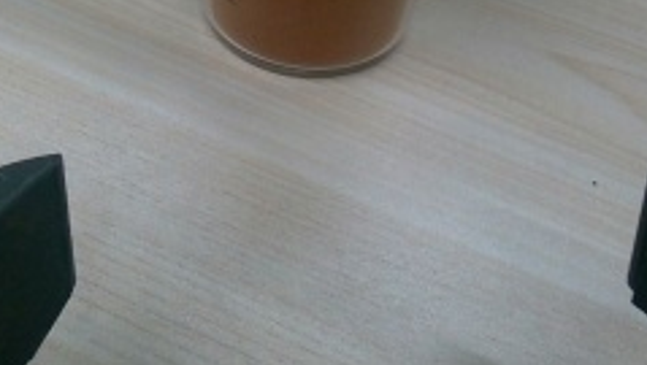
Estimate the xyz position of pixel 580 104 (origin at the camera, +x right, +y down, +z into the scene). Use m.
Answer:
(0.088, -0.027, 0.205)

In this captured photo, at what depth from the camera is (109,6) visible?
203mm

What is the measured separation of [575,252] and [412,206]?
4.7cm

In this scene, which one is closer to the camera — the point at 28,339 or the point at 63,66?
the point at 28,339

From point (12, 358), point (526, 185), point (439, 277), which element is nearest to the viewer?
point (12, 358)

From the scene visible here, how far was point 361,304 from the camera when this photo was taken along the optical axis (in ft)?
0.507

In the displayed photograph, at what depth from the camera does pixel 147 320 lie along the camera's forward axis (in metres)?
0.145

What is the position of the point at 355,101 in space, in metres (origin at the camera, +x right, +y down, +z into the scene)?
(0.010, -0.027, 0.193)

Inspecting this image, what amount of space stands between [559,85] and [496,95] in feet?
0.082

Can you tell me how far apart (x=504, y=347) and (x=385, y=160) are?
0.061m

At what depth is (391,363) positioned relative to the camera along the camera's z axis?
0.482 ft

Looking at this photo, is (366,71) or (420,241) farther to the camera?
(366,71)

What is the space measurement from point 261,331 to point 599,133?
12.9 centimetres

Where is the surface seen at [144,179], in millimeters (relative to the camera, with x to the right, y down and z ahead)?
(-51, -1, 166)

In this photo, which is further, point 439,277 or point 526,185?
point 526,185

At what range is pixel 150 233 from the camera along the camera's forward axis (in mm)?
157

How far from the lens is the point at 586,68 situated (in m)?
0.215

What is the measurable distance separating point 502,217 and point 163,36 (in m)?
0.125

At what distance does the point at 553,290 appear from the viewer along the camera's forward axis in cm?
16.4

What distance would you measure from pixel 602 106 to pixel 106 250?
6.58 inches

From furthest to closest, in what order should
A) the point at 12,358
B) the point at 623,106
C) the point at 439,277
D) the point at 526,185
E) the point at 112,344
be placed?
the point at 623,106, the point at 526,185, the point at 439,277, the point at 112,344, the point at 12,358

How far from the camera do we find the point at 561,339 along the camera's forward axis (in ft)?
0.512

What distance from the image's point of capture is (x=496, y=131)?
0.193 metres
